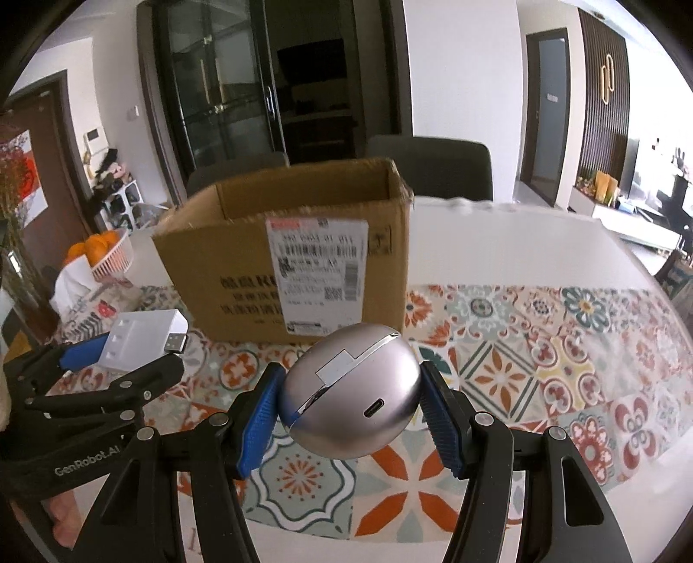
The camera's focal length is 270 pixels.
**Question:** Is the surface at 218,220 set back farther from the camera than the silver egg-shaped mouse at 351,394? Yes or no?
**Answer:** yes

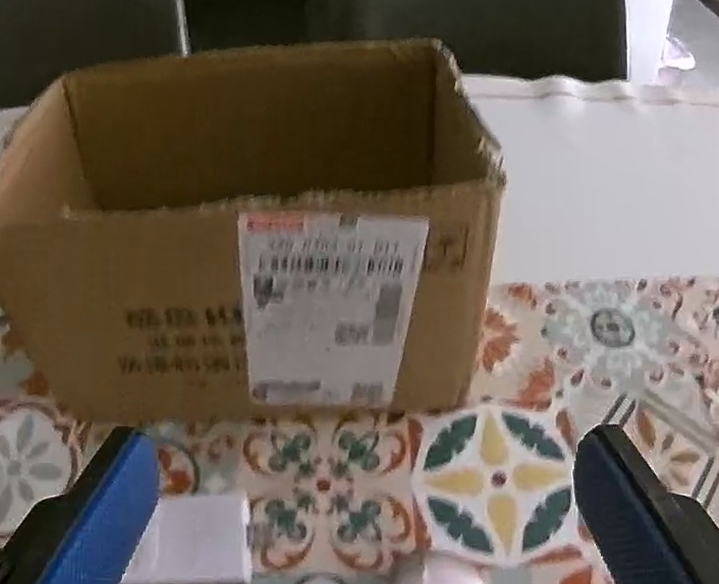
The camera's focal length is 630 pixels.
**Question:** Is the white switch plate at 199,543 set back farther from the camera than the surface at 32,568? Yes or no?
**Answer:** yes

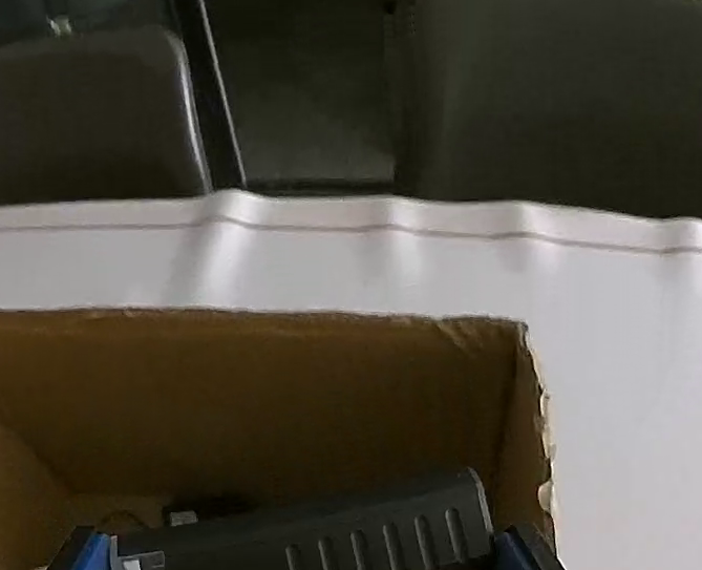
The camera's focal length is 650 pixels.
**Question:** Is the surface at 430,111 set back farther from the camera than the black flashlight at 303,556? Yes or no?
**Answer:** yes

